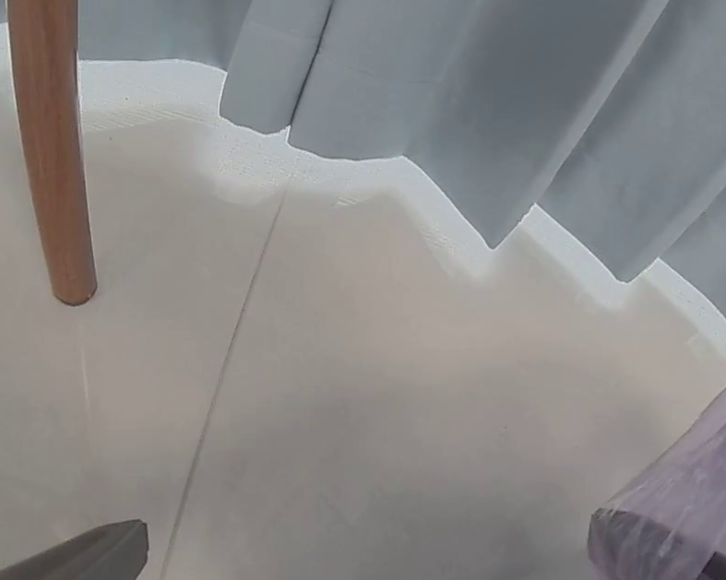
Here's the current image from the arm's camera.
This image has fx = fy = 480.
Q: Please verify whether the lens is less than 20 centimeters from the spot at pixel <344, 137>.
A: nope
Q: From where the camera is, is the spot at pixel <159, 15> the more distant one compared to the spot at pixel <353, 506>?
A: yep
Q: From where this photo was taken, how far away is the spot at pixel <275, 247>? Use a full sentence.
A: The camera is separated from the spot at pixel <275, 247> by 36.7 centimeters.
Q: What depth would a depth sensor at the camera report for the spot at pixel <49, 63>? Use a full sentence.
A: From the lens, the spot at pixel <49, 63> is about 15.8 centimeters away.
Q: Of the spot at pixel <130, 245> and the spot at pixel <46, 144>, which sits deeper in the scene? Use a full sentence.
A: Of the spot at pixel <130, 245> and the spot at pixel <46, 144>, the one with the larger depth is the spot at pixel <130, 245>.
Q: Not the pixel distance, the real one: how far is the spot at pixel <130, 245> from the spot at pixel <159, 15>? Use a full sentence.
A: From the spot at pixel <130, 245> to the spot at pixel <159, 15> it is 23.3 centimeters.
